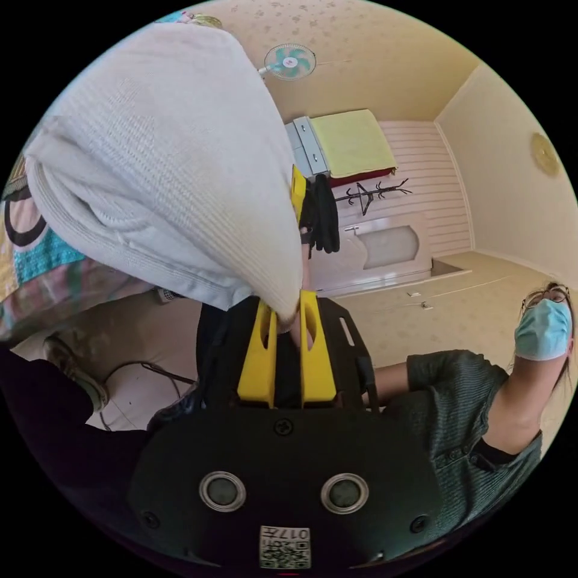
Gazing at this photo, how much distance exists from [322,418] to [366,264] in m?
2.192

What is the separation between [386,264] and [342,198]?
0.978 metres

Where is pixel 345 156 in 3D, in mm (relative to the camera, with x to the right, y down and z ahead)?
(574, -1474, 1394)

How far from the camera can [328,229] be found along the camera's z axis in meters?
0.702

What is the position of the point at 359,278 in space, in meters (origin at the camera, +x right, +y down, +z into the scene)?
(0.863, -0.213, 2.053)

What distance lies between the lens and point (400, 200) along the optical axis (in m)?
1.666

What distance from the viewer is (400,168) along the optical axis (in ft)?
5.013

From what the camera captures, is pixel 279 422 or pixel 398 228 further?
pixel 398 228

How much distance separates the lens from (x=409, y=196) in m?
1.626

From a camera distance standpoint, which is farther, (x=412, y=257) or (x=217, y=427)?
(x=412, y=257)

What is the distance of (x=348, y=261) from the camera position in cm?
202.1

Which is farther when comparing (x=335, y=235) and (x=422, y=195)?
(x=422, y=195)

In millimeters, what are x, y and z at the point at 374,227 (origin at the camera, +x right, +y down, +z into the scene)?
(1012, -822, 1835)

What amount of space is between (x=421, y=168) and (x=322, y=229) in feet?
7.394

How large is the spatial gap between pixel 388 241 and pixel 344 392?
7.414 ft

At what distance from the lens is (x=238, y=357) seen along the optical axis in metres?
0.074

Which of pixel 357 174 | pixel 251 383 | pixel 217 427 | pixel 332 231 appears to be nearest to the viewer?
pixel 217 427

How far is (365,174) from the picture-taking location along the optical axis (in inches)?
60.91

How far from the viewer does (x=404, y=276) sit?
6.312 feet

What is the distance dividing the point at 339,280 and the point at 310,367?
7.014 ft

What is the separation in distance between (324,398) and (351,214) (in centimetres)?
216.8

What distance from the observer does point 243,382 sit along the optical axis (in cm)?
6.5

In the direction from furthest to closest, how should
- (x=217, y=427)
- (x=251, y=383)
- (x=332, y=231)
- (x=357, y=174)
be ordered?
(x=357, y=174) → (x=332, y=231) → (x=251, y=383) → (x=217, y=427)
